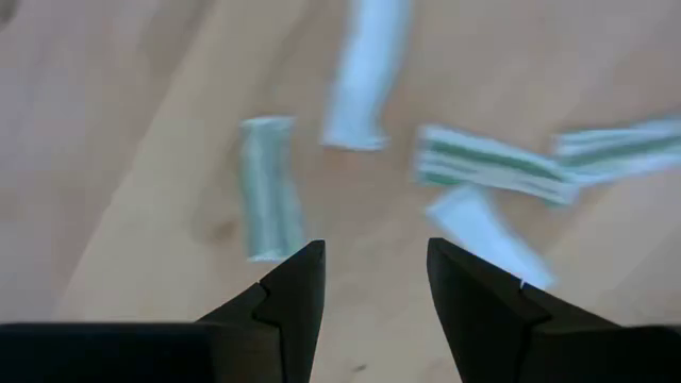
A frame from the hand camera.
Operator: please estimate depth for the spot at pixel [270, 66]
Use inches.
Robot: Roughly 7.4 inches.
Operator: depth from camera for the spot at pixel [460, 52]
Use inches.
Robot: Roughly 7.0 inches.
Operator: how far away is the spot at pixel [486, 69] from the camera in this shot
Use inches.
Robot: Roughly 7.1 inches.
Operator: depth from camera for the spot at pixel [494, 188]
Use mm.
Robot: Roughly 195 millimetres.
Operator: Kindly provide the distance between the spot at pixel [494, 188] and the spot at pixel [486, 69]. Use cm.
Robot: Roughly 6.5 centimetres.
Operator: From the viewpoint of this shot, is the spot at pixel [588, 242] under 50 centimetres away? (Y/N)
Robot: Y.
